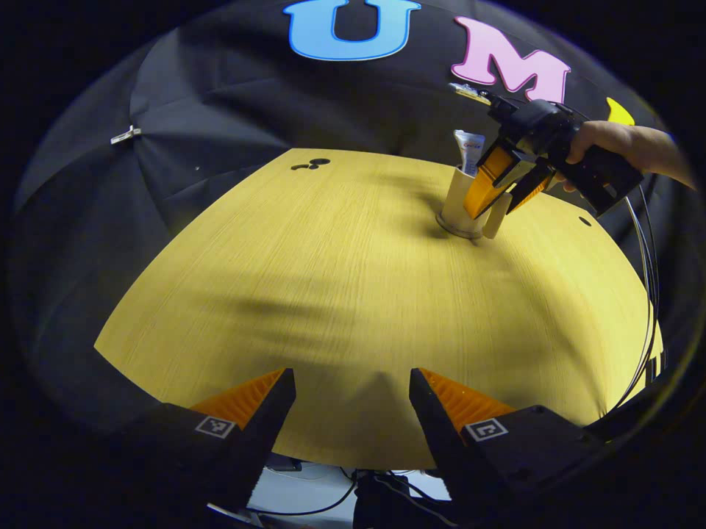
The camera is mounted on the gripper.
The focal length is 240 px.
**Camera-to-surface at 240,173 range, in centimetres?**
62.6

**If I drew a straight line from the coaster near 456,228 to the surface at 207,272, how long would it be, in centimetres?**
37.5

**Checking: how far is the surface at 195,137 from the surface at 357,390, in centimetres?**
74.7

**Give the depth of the coaster near 456,228 relative to the camera. Answer in centimetres.**
35.2

**What margin of depth does the surface at 477,192 have over the surface at 357,390, in centimetres?**
7.9

**What's the camera's distance to the surface at 428,214, in centimetres?**
39.7

**Not the pixel distance, the real one: how far is the surface at 420,392 from the surface at 477,192, in centimetres?**
26.6

**Is distance camera to the surface at 420,392 smaller than 7.3 centimeters? True or false?**
false

